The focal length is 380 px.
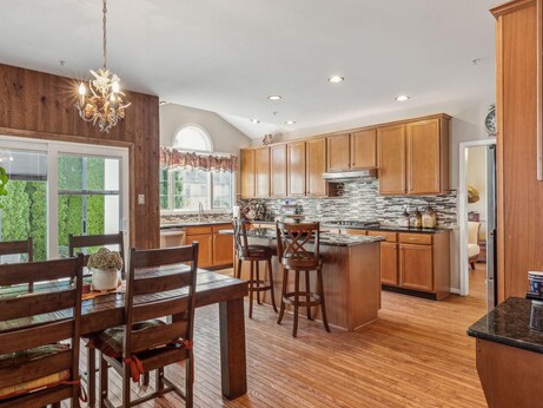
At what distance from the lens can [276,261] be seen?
4415 mm

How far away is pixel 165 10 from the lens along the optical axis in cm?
253

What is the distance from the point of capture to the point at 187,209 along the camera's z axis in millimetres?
6946

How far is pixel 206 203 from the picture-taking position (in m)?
7.22

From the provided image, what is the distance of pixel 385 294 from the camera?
525cm

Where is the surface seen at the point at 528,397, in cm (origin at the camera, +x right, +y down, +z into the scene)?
(81, 62, 128)

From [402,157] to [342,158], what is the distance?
96cm

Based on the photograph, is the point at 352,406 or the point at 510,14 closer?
the point at 510,14

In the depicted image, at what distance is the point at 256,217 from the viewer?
7.45 m

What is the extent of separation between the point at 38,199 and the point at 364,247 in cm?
338

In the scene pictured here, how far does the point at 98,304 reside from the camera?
1894 mm

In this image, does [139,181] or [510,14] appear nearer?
[510,14]

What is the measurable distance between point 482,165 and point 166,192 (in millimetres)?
6167

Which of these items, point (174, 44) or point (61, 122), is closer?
point (174, 44)

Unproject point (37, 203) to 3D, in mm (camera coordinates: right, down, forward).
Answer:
(-2415, -6, 3672)

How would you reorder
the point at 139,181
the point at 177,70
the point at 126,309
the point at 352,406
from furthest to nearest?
the point at 139,181 > the point at 177,70 > the point at 352,406 > the point at 126,309

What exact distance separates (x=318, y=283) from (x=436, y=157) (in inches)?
102

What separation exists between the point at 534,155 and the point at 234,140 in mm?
6081

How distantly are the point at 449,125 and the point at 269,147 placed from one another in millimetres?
3057

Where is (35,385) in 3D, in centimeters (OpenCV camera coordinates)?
(-106, 81, 160)

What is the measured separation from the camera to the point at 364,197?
6.14 metres

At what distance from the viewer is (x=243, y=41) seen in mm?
3110

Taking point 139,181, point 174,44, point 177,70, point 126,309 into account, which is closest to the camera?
point 126,309
